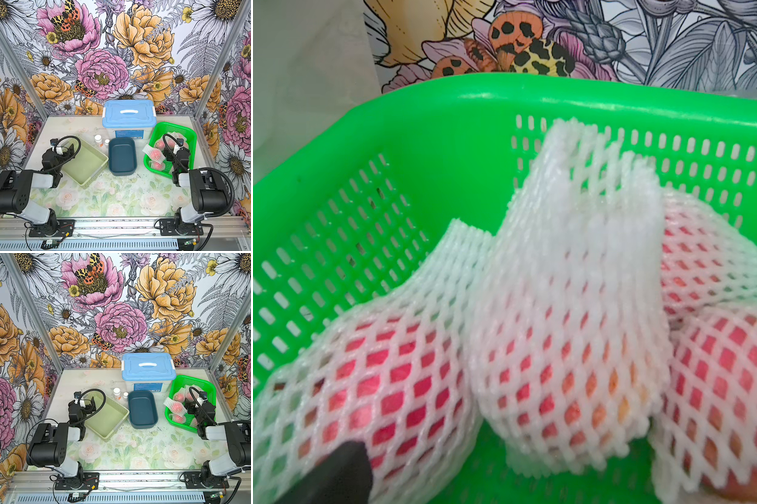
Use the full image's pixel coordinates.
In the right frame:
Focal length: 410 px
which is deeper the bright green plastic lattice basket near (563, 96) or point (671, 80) Point (671, 80)
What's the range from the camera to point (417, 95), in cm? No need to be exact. ~23cm
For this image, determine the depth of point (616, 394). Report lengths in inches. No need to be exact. ~4in
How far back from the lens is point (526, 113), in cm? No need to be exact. ~22cm
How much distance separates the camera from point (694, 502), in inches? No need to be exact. ~4in
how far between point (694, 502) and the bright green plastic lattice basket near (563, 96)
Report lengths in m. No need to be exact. ~0.18m
